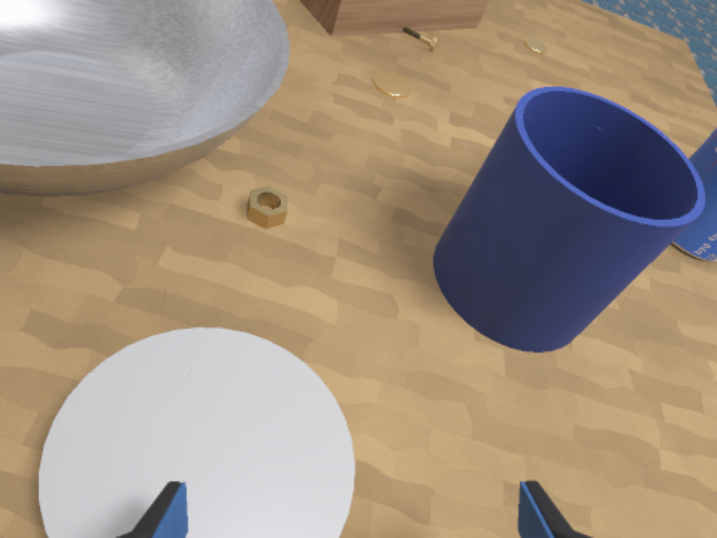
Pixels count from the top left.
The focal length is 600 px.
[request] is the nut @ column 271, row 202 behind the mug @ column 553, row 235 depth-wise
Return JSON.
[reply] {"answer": true}
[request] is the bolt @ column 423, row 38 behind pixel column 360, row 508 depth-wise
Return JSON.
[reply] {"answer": true}
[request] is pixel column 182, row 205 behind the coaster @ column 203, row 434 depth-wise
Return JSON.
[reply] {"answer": true}
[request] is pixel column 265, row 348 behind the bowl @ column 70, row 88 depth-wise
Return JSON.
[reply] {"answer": false}
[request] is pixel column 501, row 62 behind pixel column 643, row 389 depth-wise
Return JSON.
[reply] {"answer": true}
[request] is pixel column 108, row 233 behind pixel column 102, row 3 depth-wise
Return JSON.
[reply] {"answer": false}
